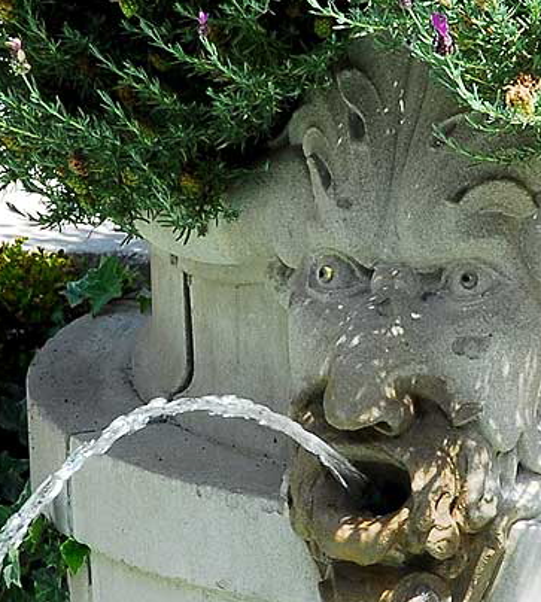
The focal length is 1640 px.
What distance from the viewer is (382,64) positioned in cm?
266

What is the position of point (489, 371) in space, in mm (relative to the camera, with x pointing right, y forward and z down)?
(337, 2519, 109)

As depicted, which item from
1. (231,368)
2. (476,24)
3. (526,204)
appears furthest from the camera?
(231,368)

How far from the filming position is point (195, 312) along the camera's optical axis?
3.11 metres

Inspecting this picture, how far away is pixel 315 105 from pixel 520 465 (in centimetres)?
68

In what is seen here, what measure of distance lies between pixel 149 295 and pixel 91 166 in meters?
1.35

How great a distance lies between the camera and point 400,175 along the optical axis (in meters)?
2.61

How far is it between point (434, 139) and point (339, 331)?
0.34m

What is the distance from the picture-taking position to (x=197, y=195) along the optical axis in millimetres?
2723

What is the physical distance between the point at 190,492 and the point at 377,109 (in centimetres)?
72

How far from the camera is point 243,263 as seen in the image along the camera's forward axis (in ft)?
9.53

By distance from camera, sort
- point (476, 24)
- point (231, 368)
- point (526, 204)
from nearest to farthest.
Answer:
point (476, 24) → point (526, 204) → point (231, 368)

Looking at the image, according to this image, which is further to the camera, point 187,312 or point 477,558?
point 187,312

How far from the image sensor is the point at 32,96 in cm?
253

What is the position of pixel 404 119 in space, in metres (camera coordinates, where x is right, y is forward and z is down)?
(0.22, 2.62, -0.29)

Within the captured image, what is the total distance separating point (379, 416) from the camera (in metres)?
2.49

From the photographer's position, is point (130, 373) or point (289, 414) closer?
point (289, 414)

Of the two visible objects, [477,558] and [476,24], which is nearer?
[476,24]

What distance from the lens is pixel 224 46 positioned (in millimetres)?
2540

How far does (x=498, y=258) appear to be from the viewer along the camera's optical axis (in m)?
2.57

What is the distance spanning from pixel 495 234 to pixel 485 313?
0.13 metres

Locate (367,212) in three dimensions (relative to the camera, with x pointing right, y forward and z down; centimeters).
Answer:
(16, 263, -14)

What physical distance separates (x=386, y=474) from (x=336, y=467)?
104mm
